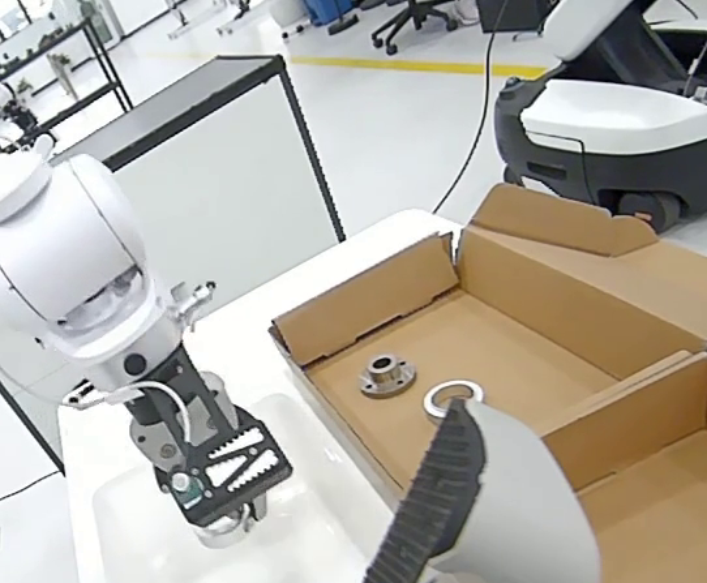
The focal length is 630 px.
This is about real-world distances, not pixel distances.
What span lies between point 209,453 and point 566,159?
182.2 cm

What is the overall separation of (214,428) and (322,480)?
0.731 feet

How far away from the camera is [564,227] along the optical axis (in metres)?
0.835

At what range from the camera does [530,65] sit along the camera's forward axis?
11.320ft

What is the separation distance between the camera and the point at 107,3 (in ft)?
19.788

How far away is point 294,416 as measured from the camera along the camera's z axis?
0.667m

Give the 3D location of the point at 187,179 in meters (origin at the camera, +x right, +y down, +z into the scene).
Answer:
(-0.292, -0.199, 1.115)

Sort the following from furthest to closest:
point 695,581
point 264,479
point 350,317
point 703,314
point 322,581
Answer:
point 350,317, point 703,314, point 322,581, point 695,581, point 264,479

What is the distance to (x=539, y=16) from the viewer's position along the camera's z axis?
12.370 ft

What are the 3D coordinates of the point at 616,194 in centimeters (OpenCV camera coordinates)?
(66.7, -24.1, 201.7)

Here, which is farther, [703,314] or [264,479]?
[703,314]

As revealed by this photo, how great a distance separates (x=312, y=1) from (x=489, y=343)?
5.561 meters

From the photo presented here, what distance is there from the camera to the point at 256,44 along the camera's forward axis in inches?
213.64

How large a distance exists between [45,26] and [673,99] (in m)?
5.546

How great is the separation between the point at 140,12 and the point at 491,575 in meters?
6.933

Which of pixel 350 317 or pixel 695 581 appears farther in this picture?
pixel 350 317

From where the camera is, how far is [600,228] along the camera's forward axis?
863mm

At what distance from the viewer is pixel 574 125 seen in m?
1.944

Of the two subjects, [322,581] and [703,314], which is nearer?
[322,581]

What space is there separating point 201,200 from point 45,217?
2.619 feet

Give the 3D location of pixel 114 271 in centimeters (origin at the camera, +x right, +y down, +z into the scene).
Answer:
(-14.9, -1.6, 38.2)

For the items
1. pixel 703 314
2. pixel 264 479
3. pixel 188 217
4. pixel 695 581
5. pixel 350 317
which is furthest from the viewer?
pixel 188 217

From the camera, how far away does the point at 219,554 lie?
1.740 ft
